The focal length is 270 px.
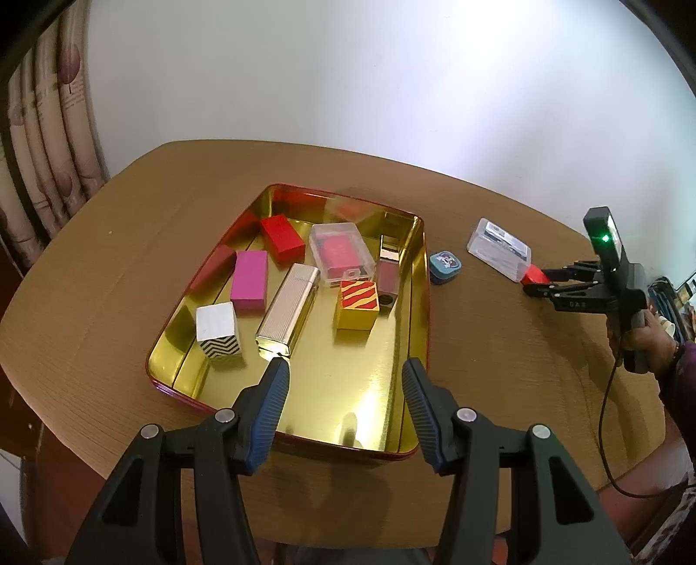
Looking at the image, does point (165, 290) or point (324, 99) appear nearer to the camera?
point (165, 290)

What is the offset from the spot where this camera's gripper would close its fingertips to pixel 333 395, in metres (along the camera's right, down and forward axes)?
(-0.010, 0.041, 0.065)

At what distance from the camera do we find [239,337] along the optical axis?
0.21 m

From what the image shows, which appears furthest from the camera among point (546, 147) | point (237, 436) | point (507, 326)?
point (546, 147)

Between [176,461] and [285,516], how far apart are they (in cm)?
12.1

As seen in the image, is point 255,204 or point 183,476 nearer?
point 183,476

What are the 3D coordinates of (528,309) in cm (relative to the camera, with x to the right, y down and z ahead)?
(23.2, 1.7, 28.9)

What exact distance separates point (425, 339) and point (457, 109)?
1.528 feet

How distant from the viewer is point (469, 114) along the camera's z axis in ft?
1.29

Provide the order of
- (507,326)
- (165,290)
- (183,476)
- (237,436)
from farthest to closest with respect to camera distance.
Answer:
(507,326) > (165,290) > (183,476) > (237,436)

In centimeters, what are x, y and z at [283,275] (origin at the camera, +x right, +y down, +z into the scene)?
(-6.1, -1.9, 25.5)

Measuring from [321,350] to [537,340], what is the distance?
0.25m

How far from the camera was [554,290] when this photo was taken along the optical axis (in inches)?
10.79

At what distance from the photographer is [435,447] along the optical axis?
0.07 m

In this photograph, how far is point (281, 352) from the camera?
0.20 m

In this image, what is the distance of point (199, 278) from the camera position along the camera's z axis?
18.4cm

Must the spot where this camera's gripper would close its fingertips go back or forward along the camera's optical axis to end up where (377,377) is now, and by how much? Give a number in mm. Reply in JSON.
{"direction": "forward", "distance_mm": 78}

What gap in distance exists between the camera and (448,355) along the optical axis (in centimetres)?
23.3

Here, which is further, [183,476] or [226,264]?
[226,264]

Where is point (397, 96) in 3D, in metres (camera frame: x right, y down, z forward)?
(0.093, -0.370, 0.394)

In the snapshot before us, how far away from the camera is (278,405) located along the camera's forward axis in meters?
0.10

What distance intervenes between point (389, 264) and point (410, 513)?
222 mm

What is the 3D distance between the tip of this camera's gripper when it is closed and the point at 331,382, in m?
0.08

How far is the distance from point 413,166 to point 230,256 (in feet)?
1.39

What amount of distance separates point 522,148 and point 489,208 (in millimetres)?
180

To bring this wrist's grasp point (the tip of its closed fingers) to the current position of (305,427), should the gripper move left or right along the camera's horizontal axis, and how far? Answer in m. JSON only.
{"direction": "left", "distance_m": 0.030}

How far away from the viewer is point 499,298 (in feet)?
0.95
